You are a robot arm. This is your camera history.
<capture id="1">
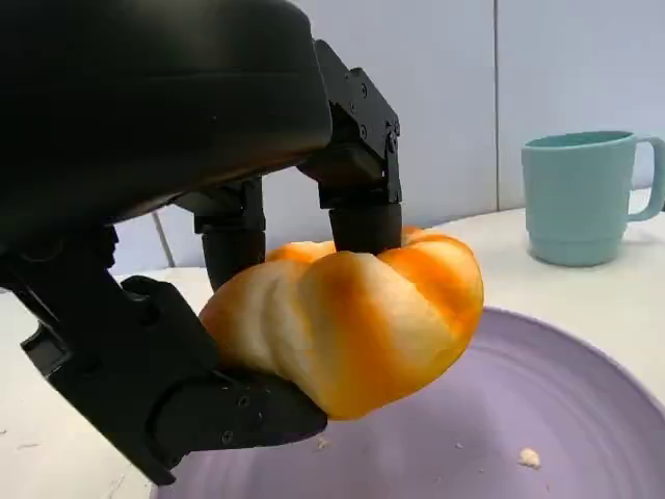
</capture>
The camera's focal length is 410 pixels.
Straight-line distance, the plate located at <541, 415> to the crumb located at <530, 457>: 2 cm.
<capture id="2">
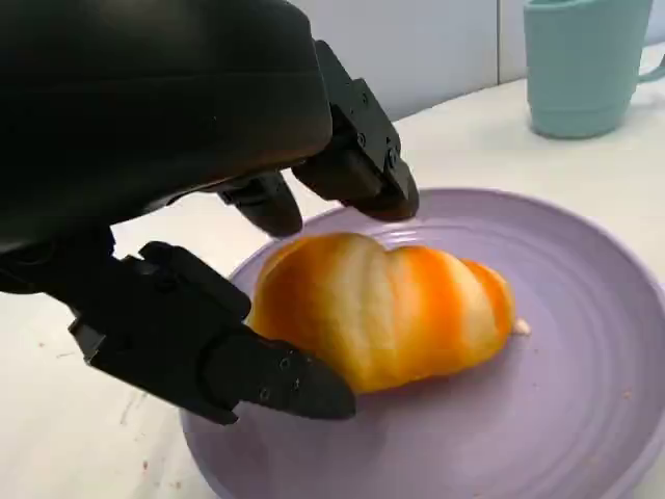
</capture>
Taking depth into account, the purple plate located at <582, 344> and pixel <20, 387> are 29 cm apart.
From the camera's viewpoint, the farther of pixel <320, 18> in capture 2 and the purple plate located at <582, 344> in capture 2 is pixel <320, 18> in capture 2.
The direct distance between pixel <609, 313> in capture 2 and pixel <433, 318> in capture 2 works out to 7 cm.
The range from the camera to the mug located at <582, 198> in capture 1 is 28 cm.
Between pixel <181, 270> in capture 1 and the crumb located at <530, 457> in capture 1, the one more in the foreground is the crumb located at <530, 457> in capture 1.
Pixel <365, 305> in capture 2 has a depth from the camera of 13 cm.
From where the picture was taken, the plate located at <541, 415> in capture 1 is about 18 cm away.
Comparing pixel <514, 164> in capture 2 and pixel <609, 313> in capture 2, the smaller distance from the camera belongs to pixel <609, 313> in capture 2.
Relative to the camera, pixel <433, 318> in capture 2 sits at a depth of 14 cm.
